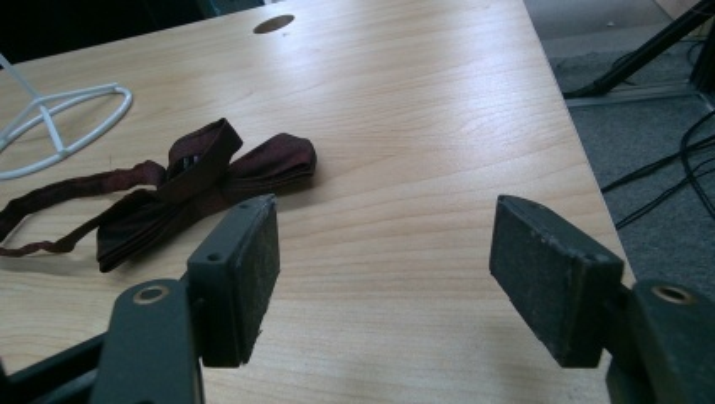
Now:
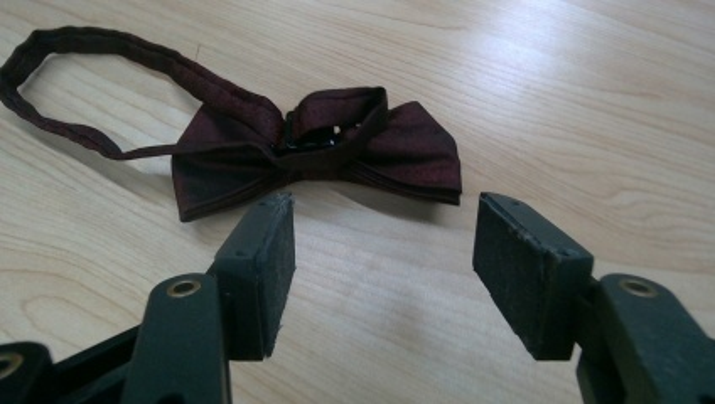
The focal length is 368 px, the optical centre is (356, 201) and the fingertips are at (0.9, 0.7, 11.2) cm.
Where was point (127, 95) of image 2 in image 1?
[77, 218]
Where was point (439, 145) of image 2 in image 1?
[294, 145]
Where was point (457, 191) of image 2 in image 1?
[310, 165]
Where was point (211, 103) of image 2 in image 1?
[122, 186]
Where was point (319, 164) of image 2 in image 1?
[193, 186]
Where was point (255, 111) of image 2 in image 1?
[142, 172]
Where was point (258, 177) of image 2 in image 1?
[158, 218]
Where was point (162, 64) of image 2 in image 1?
[99, 188]
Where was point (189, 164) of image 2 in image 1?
[111, 232]
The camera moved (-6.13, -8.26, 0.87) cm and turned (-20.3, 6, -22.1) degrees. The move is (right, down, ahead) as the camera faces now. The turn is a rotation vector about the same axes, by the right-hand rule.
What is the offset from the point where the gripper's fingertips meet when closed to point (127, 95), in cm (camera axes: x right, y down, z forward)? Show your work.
Match in image 1: (77, 218)
Lens distortion: small
With the camera's turn undone = (77, 218) rotated by (20.3, -6, 22.1) degrees = (20, -60)
Disparity in y = -60 - 95 = -155 px
Pixels from centre = -60 - 201 = -261 px
Depth = (focal length * move down - pixels from centre * move ahead) / disparity = (368 * (-8.26) - (-261) * 0.87) / (-155) = (-3039.68 - (-227.07)) / (-155) = -2812.61 / (-155) = 18.1 cm
Right of the camera ~ -11.4 cm
Down from the camera ~ -5.3 cm
From the fingertips = (right, down, depth) - fingertips = (-11.4, -5.3, 18.1) - (0.9, 0.7, 11.2) = (-12.3, -6.0, 6.9) cm
Between the fingers? no
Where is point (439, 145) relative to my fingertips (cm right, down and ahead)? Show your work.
Match in image 1: (294, 145)
Lens distortion: small
With the camera's turn undone = (294, 145) rotated by (20.3, -6, 22.1) degrees = (300, -34)
Disparity in y = -34 - 145 = -179 px
Pixels from centre = -34 - 201 = -235 px
Depth = (focal length * move down - pixels from centre * move ahead) / disparity = (368 * (-8.26) - (-235) * 0.87) / (-179) = (-3039.68 - (-204.45)) / (-179) = -2835.23 / (-179) = 15.8 cm
Right of the camera = (x - centre x) * depth / focal length = (439 - 356) * 15.8 / 368 = 3.6 cm
Down from the camera = (y - centre y) * depth / focal length = (145 - 201) * 15.8 / 368 = -2.4 cm
From the fingertips = (right, down, depth) - fingertips = (3.6, -2.4, 15.8) - (0.9, 0.7, 11.2) = (2.7, -3.1, 4.6) cm
Between the fingers? no
